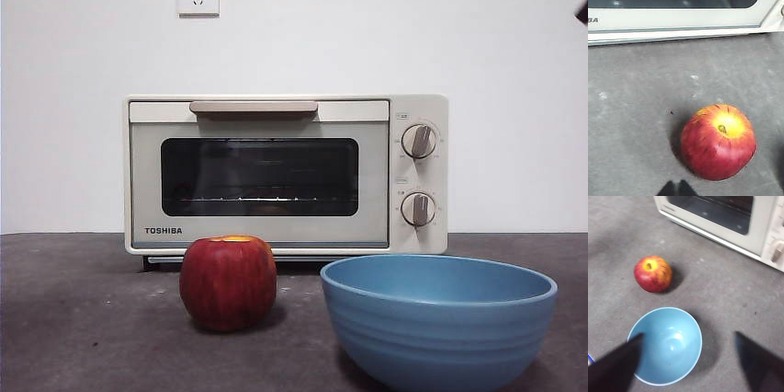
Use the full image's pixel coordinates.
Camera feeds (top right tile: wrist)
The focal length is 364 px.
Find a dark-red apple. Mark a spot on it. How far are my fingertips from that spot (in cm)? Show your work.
Where the fingertips would meet: at (680, 190), depth ≈ 12.3 cm
Dark-red apple: at (719, 141), depth ≈ 33.9 cm
Forward = object depth - fingertip depth = 33.9 - 12.3 = 21.6 cm
Right of the fingertips ≈ 3.8 cm
Down from the fingertips ≈ 0.6 cm
Straight-line distance = √(forward² + right² + down²) = √(21.6² + 3.8² + 0.6²) = 21.9 cm
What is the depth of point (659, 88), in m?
0.43
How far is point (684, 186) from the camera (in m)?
0.11
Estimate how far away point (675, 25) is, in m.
0.44
